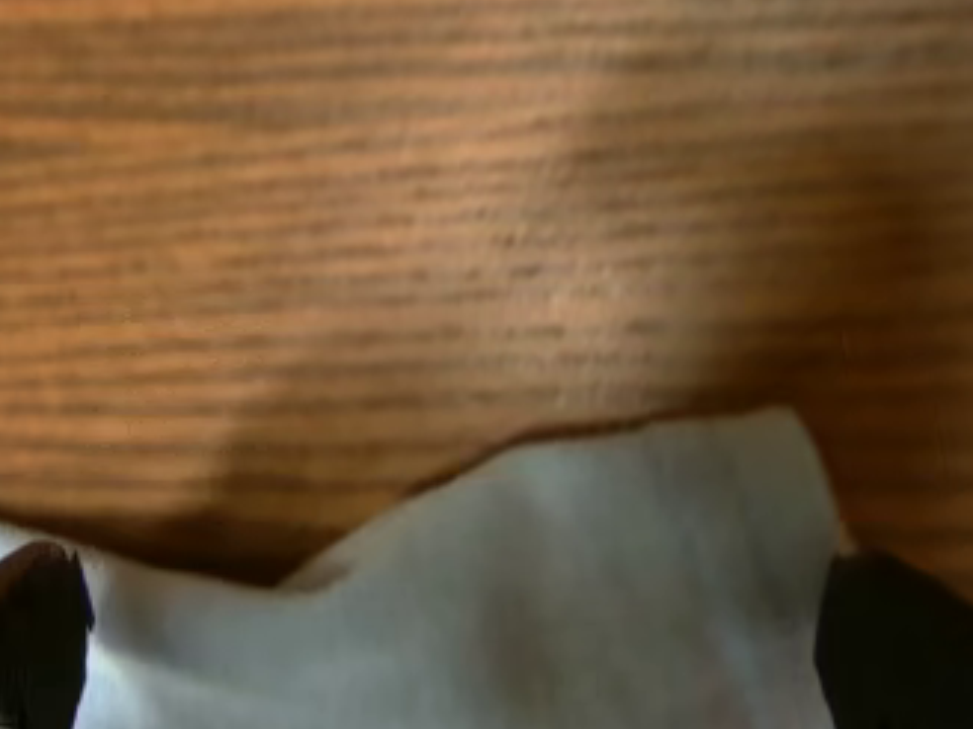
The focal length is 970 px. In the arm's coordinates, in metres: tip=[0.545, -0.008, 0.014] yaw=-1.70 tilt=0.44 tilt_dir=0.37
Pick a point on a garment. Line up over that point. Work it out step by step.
Garment: pixel (550, 632)
Going straight down, the gripper lands at: (484, 537)
Gap right in the picture ≈ 0.007 m
Gap up in the picture ≈ -0.011 m
Picture right, in the arm's axes = (cos(yaw), sin(yaw)) = (cos(-1.70), sin(-1.70)) = (-0.129, -0.992)
Picture up, in the arm's axes = (-sin(yaw), cos(yaw)) = (0.992, -0.129)
Move = gap right × picture right + gap up × picture up = 0.007 × (-0.129, -0.992) + (-0.011) × (0.992, -0.129) = (-0.012, -0.006) m
Target = tip + move = (0.545, -0.008) + (-0.012, -0.006) = (0.533, -0.014) m
Length of the move = √((-0.012)² + (-0.006)²) = 0.013 m
Lined up to begin with (within 0.02 m)? 0.013 < 0.02, so yes
